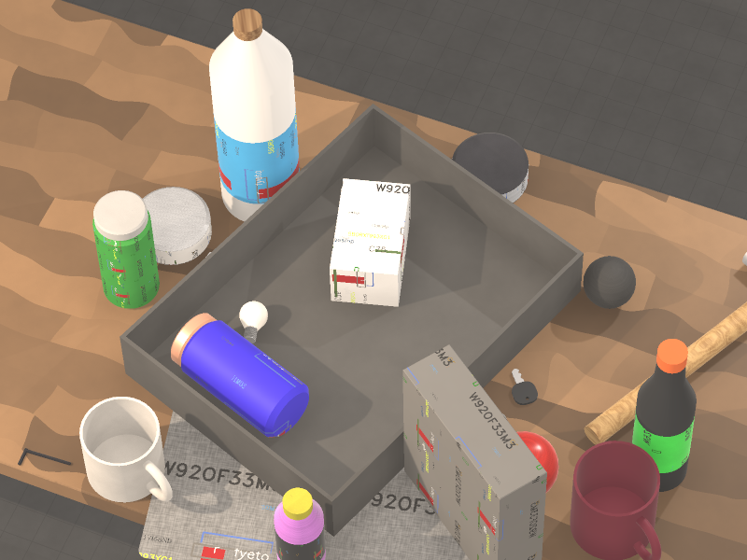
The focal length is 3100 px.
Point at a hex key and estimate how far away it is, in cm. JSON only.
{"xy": [42, 455], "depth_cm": 326.4}
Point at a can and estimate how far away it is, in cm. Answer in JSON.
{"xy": [495, 162], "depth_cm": 341.9}
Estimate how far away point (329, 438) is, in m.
3.269
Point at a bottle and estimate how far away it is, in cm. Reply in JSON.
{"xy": [667, 414], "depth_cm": 310.8}
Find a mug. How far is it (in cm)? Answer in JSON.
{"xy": [124, 451], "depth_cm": 326.3}
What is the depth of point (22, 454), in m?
3.265
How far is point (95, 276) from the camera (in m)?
3.388
